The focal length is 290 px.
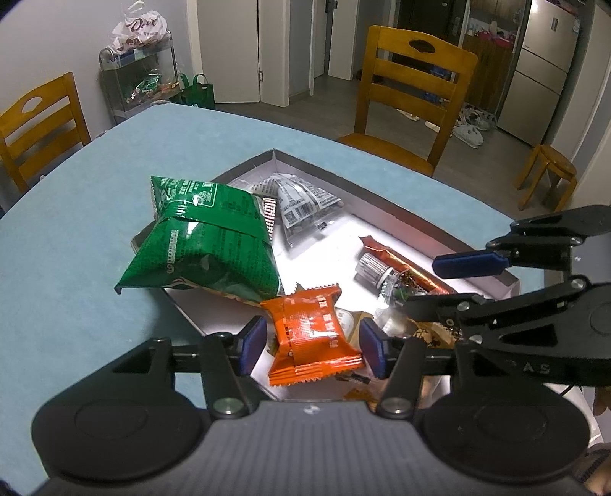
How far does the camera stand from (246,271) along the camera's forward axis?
0.610 feet

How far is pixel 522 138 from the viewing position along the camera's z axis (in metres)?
2.408

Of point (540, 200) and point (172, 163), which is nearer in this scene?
point (172, 163)

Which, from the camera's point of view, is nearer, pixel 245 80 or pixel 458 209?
pixel 458 209

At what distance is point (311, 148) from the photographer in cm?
38.8

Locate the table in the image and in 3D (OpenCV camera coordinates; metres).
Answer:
(76, 267), at (-0.265, 0.018, 0.242)

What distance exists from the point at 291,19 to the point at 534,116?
2732 millimetres

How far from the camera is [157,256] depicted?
0.160 metres

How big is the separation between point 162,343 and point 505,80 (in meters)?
3.724

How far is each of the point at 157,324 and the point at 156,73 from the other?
142.2 cm

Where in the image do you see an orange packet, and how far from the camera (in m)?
(317, 343), 0.153 m

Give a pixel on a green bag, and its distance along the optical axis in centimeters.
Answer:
[206,244], 17.1 centimeters

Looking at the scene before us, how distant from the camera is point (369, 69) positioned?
0.924 meters

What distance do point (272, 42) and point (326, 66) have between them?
1384 millimetres

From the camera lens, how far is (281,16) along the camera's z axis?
166.3 cm

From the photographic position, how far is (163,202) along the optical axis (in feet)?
0.596

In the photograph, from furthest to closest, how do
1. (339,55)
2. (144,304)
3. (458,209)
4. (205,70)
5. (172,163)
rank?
(339,55), (205,70), (172,163), (458,209), (144,304)

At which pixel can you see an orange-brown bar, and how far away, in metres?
[405, 267], 0.231 metres

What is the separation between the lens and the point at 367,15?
2.472 metres

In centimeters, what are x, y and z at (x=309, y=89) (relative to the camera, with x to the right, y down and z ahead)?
(0.2, -163.8, 253.1)

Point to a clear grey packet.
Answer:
[306, 210]

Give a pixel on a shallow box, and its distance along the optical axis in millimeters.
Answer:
[382, 208], 266 millimeters

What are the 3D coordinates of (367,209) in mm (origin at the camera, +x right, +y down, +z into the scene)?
(58, -42, 279)
